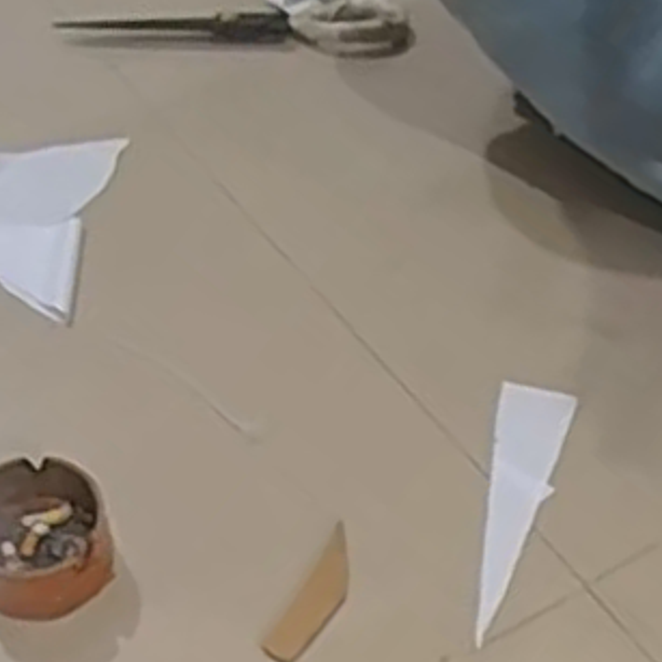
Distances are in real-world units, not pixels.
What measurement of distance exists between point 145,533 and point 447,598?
178 mm

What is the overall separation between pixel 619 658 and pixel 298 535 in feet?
0.62

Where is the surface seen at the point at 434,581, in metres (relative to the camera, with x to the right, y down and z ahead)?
(0.058, 0.143, 0.720)

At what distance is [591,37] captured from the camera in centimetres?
85.9

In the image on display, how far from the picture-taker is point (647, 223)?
941 mm

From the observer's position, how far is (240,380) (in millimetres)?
826

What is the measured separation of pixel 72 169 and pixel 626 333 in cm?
43.3

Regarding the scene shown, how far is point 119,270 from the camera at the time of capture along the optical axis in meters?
0.89

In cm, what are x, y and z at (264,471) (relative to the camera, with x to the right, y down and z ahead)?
(-4.2, 8.7, 77.2)

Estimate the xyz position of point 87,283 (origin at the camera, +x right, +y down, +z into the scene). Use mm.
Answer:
(-174, -34, 880)

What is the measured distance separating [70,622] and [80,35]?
56.9 cm

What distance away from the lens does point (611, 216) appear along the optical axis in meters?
0.95

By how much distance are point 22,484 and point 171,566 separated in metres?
0.10

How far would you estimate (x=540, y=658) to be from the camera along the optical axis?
688 mm

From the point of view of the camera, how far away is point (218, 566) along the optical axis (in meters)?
0.72

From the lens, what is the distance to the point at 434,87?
1.07 m

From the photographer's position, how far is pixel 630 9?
852 mm

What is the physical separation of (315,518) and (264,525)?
31mm
